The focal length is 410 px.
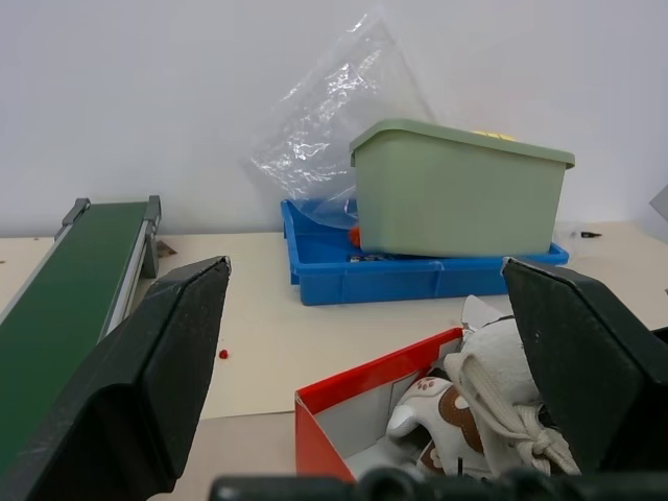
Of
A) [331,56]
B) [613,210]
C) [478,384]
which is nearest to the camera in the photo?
[478,384]

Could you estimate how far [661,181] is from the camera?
790 millimetres

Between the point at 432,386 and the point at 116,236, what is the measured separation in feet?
1.34

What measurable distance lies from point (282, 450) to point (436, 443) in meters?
0.12

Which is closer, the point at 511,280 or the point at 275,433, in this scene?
the point at 511,280

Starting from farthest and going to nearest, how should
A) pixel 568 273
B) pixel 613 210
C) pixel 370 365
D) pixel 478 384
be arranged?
pixel 613 210 → pixel 370 365 → pixel 478 384 → pixel 568 273

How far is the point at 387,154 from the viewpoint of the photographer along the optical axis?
0.48 m

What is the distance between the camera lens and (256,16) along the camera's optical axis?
577 millimetres

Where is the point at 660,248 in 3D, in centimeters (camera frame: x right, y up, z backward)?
(57.6, 0.4, -71.2)

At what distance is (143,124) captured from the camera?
60.6 cm

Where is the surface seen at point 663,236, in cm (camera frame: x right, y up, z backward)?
(68.2, 3.1, -83.6)

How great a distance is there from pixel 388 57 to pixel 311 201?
251 millimetres

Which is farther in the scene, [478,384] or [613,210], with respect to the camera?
[613,210]

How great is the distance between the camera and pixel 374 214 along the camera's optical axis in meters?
0.50

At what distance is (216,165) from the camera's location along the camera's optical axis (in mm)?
639

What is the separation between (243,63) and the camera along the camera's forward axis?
1.953 ft

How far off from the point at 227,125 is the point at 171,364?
607mm

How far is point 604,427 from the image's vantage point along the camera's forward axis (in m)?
0.07

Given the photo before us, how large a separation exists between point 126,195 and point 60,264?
238 mm

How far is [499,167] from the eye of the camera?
0.52m

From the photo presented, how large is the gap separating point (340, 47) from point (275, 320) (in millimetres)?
414

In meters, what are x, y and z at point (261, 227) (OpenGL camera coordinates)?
(-0.119, 0.041, -0.682)
